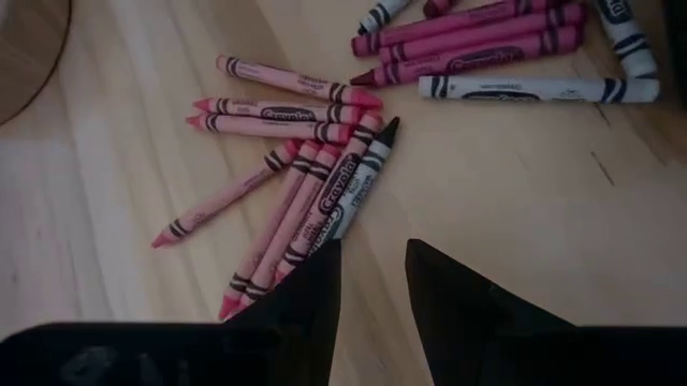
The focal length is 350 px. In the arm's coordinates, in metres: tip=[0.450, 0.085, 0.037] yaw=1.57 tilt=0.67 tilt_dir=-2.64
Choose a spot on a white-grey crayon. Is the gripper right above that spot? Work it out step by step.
White-grey crayon: pixel (442, 87)
Going straight down, the gripper lands at: (402, 260)
Offset right in the image ≈ 0.021 m
Offset up in the image ≈ 0.069 m
Image right, in the arm's axes = (cos(yaw), sin(yaw)) = (cos(1.57), sin(1.57)) = (0.001, 1.000)
Image up, in the arm's axes = (-sin(yaw), cos(yaw)) = (-1.000, 0.001)
Move = offset right × image right + offset up × image up = 0.021 × (0.001, 1.000) + 0.069 × (-1.000, 0.001) = (-0.069, 0.021) m
Goal = tip + move = (0.450, 0.085) + (-0.069, 0.021) = (0.381, 0.106) m
Distance to move = √((-0.069)² + 0.021²) = 0.072 m
Lined up (within 0.02 m)? 0.072 ≥ 0.02, so no
